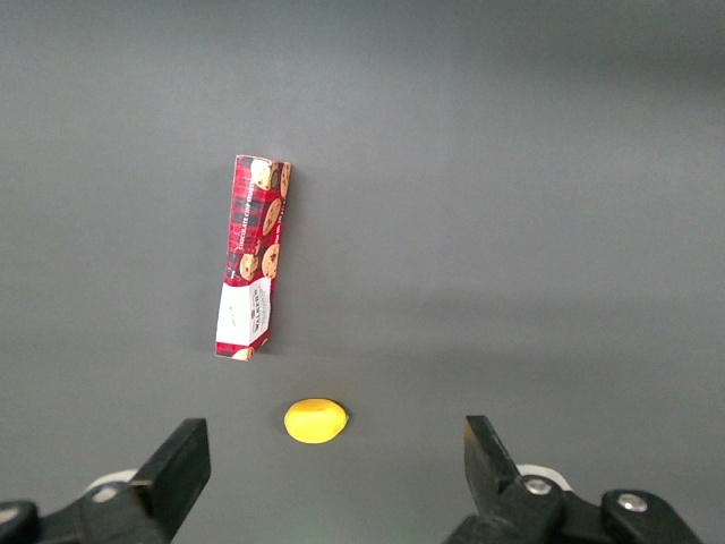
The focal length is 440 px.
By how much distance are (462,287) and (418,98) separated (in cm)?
24.1

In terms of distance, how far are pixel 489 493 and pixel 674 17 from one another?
2.062 feet

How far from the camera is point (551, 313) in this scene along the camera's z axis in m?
0.583

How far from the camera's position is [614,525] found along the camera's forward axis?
0.088 meters

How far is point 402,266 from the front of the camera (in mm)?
567

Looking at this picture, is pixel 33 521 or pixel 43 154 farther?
pixel 43 154

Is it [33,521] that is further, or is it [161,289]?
[161,289]

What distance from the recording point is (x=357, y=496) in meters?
0.639

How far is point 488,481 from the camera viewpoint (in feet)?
0.363

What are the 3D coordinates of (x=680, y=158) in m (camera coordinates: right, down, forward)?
(0.392, -0.149, 0.543)

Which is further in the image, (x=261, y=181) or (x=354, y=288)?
(x=354, y=288)

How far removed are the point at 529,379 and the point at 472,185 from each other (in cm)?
27.7

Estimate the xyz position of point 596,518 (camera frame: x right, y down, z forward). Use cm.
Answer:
(5.0, 5.2, 9.5)

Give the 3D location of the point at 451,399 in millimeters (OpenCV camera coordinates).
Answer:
(119, 168, 607)

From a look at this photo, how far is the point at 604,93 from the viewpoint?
524mm

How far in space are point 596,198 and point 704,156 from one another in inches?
5.52

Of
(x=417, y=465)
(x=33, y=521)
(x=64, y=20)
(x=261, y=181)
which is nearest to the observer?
(x=33, y=521)

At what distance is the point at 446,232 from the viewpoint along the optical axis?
1.832 ft

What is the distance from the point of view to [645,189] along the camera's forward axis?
551 mm

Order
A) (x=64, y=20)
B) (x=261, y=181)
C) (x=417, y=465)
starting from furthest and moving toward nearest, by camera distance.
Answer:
(x=417, y=465)
(x=64, y=20)
(x=261, y=181)

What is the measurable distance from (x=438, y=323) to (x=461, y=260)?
0.293 feet

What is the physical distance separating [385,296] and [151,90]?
0.377 meters

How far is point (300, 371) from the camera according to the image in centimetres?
59.5
